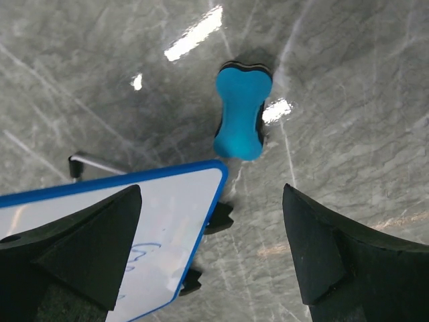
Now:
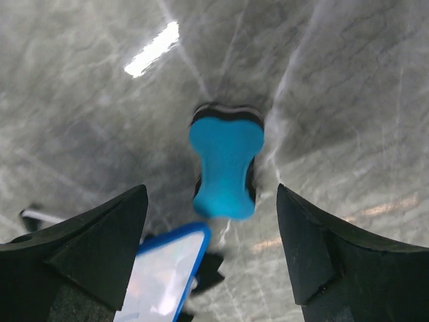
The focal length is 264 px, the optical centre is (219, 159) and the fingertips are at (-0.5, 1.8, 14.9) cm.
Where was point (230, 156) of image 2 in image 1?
[245, 99]
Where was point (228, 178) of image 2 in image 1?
[243, 120]
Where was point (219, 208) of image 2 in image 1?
[234, 148]
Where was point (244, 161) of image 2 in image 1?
[256, 105]
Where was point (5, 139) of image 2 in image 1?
[68, 91]
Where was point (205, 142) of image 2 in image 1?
[227, 87]
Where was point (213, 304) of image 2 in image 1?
[220, 260]
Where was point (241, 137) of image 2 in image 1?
[254, 84]
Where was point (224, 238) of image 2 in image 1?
[235, 187]
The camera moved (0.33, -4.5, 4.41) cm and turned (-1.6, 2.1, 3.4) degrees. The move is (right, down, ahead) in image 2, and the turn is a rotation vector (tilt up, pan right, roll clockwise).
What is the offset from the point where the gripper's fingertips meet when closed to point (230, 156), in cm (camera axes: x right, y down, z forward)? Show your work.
In image 1: (245, 99)
Lens distortion: small
Without the rotation = (245, 99) rotated by (1.6, -2.1, -3.4) degrees = (232, 90)
Shift in y = 90 − 156 = -66 px
Pixels from centre = 90 − 159 = -69 px
Depth = (focal length × move down − pixels from centre × move ahead) ÷ shift = (264 × (-4.5) − (-69) × 4.41) ÷ (-66) = (-1188 − (-304.29)) ÷ (-66) = -883.71 ÷ (-66) = 13.4 cm
Right of the camera = (x − centre x) × depth ÷ focal length = (230 − 219) × 13.4 ÷ 264 = 0.6 cm
Down from the camera = (y − centre y) × depth ÷ focal length = (156 − 159) × 13.4 ÷ 264 = -0.2 cm
From the fingertips = (right, down, depth) − fingertips = (0.6, -0.2, 13.4) − (-0.5, 1.8, 14.9) = (1.1, -2.0, -1.5) cm
Between the fingers? no
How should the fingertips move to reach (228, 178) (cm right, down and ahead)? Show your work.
In image 1: (243, 120)
Lens distortion: small
Without the rotation = (243, 120) rotated by (1.6, -2.1, -3.4) degrees = (231, 111)
Shift in y = 111 − 178 = -67 px
Pixels from centre = 111 − 159 = -48 px
Depth = (focal length × move down − pixels from centre × move ahead) ÷ shift = (264 × (-4.5) − (-48) × 4.41) ÷ (-67) = (-1188 − (-211.68)) ÷ (-67) = -976.32 ÷ (-67) = 14.6 cm
Right of the camera = (x − centre x) × depth ÷ focal length = (228 − 219) × 14.6 ÷ 264 = 0.5 cm
Down from the camera = (y − centre y) × depth ÷ focal length = (178 − 159) × 14.6 ÷ 264 = 1.1 cm
From the fingertips = (right, down, depth) − fingertips = (0.5, 1.1, 14.6) − (-0.5, 1.8, 14.9) = (1.0, -0.7, -0.3) cm
Between the fingers? yes
